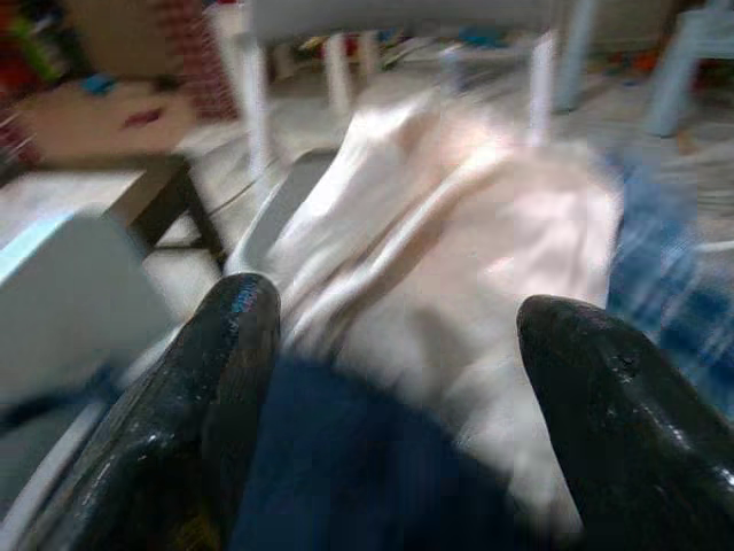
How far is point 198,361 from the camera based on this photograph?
65mm

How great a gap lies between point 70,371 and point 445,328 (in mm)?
269

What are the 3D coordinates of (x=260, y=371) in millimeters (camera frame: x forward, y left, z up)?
(83, 20, -17)

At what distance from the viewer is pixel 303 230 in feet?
0.675

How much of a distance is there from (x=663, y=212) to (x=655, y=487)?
15.0 cm

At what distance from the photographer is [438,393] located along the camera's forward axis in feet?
0.635

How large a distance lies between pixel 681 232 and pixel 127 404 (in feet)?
0.603

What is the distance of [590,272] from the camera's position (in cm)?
16.8

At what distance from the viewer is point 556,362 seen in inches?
3.35

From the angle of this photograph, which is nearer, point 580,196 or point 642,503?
point 642,503

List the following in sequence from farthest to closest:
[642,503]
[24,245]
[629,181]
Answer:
[24,245] > [629,181] > [642,503]

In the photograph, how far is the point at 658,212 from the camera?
0.175 metres

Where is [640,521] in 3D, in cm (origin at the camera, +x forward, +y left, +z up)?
(6.1, -3.7, -3.3)

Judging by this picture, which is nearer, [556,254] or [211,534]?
[211,534]

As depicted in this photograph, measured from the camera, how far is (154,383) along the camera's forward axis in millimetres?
62

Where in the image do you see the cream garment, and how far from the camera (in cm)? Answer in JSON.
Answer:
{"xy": [459, 218], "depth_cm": 18.9}

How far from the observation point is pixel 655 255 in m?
0.160

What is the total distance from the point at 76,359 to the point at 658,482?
354 mm
